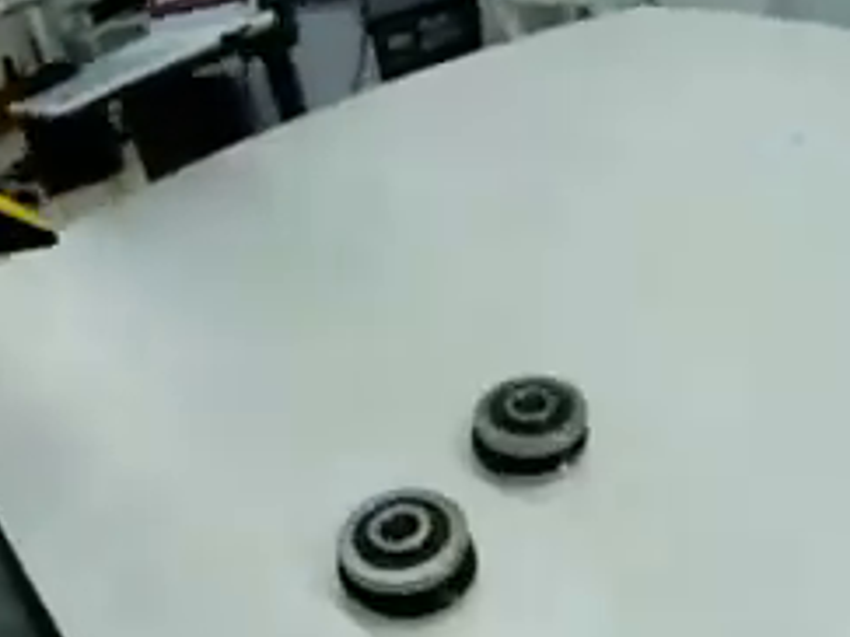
### need width of the small metal wheel at pixel <407, 544>
In cm, please. No need to be exact.
6 cm or so.

### what depth is the small metal wheel at pixel <407, 544> at
In cm, please. No need to be exact.
Close to 31 cm.

